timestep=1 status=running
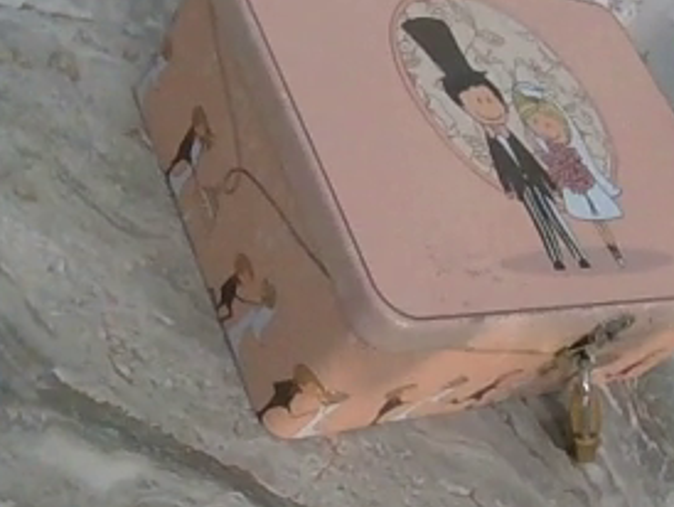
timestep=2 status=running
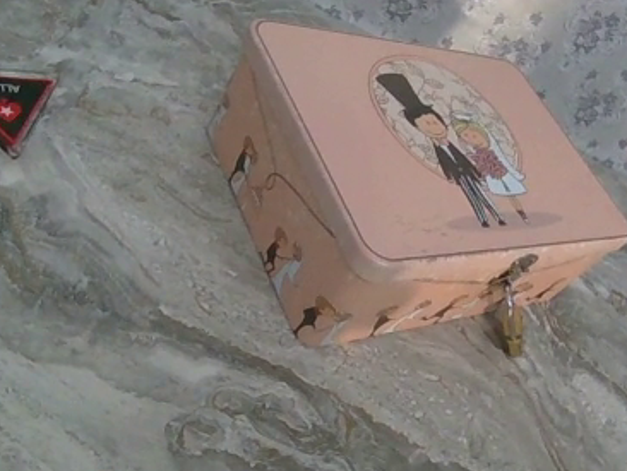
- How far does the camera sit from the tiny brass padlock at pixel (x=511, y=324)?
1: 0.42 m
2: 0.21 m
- 1: 0.42 m
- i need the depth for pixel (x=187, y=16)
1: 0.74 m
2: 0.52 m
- 2: 0.52 m
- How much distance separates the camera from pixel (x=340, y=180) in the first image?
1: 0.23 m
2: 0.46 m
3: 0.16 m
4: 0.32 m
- 4: 0.32 m
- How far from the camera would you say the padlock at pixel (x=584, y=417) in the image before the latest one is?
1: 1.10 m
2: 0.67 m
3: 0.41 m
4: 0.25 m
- 3: 0.41 m
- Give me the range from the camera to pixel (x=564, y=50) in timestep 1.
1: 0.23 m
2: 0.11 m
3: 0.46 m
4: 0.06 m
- 3: 0.46 m
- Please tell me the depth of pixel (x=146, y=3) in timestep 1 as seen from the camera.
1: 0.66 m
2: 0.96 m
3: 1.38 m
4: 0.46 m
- 4: 0.46 m
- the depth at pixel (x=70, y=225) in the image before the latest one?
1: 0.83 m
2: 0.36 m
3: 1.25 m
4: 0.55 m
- 2: 0.36 m
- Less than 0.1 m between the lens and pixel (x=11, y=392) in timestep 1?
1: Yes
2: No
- 2: No
